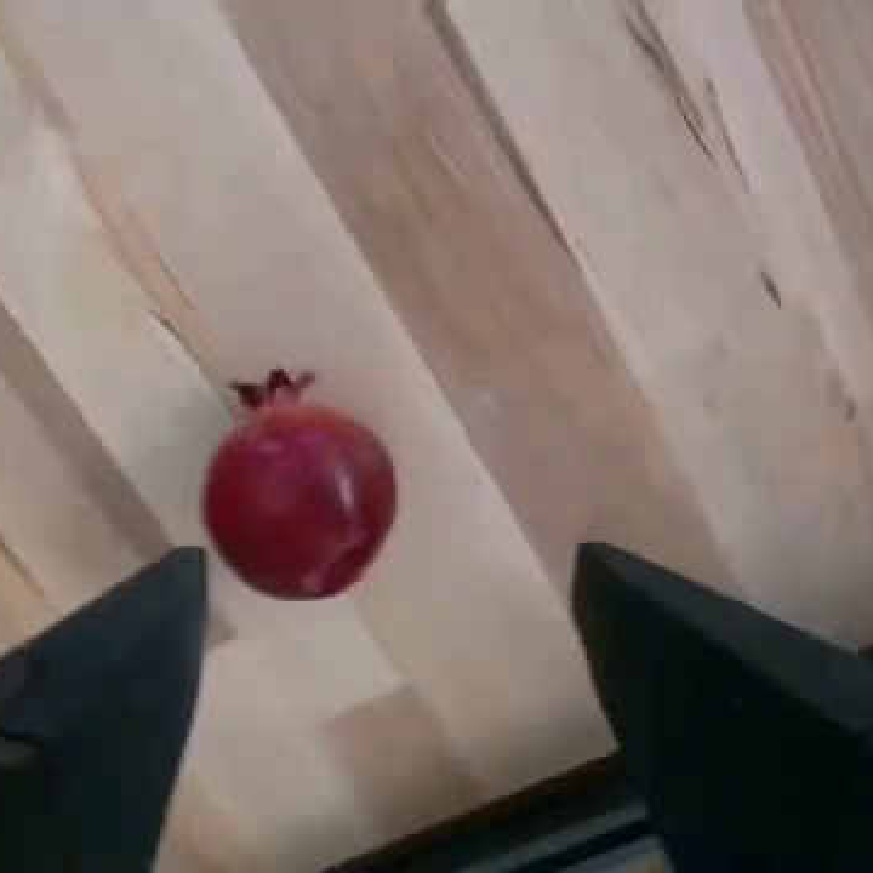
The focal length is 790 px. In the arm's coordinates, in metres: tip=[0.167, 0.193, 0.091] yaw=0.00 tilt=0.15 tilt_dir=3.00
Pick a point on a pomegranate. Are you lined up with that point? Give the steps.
Pomegranate: pixel (299, 498)
Where the gripper would land: (430, 370)
Gap right in the image ~ -0.027 m
Gap up in the image ~ -0.018 m
Image right, in the arm's axes = (cos(yaw), sin(yaw)) = (cos(0.00), sin(0.00)) = (1.000, 0.000)
Image up, in the arm's axes = (-sin(yaw), cos(yaw)) = (0.000, 1.000)
Move = gap right * image right + gap up * image up = -0.027 * (1.000, 0.000) + (-0.018) * (0.000, 1.000) = (-0.027, -0.018) m
Target = tip + move = (0.167, 0.193) + (-0.027, -0.018) = (0.140, 0.175) m
Distance to move = sqrt((-0.027)**2 + (-0.018)**2) = 0.032 m
Lined up (within 0.02 m)? 0.032 >= 0.02, so no
